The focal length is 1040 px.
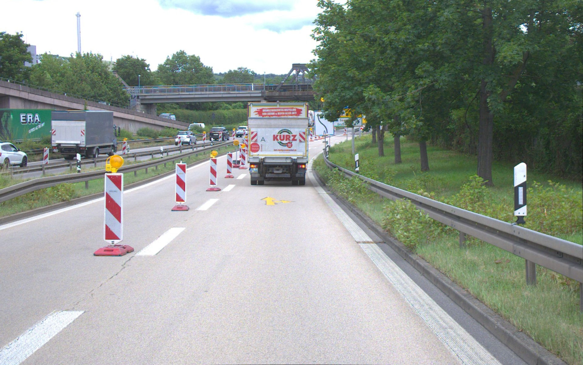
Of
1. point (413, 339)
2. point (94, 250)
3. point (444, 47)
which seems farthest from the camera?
point (444, 47)

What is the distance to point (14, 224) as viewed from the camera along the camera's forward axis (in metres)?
22.6

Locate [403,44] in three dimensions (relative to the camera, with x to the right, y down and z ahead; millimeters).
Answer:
(3167, -3693, 28884)

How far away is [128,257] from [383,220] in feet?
23.3

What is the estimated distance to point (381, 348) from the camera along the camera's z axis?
8.62 meters

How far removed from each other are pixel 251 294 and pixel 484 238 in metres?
3.09

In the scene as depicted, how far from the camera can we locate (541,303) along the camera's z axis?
31.3 feet

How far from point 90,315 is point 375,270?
521cm

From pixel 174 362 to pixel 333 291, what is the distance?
14.7 ft

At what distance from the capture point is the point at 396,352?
8.37 m

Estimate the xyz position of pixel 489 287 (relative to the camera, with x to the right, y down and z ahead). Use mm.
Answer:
(2132, 1151, 11110)

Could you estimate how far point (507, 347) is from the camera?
28.1 feet

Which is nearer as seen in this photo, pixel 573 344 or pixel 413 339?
pixel 573 344

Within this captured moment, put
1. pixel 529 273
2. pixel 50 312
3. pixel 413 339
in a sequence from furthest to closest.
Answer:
pixel 529 273, pixel 50 312, pixel 413 339

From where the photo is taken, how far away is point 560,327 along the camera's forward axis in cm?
812

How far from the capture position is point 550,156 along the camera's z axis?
1608 inches

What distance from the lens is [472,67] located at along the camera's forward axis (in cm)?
2891

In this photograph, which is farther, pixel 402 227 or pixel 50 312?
pixel 402 227

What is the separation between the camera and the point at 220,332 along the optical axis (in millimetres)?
9385

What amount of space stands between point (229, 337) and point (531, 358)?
2688mm

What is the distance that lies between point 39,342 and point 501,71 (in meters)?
21.5

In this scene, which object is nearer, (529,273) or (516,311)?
(516,311)

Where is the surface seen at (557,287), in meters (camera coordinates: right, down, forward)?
(2.76, 1.11, 10.69)
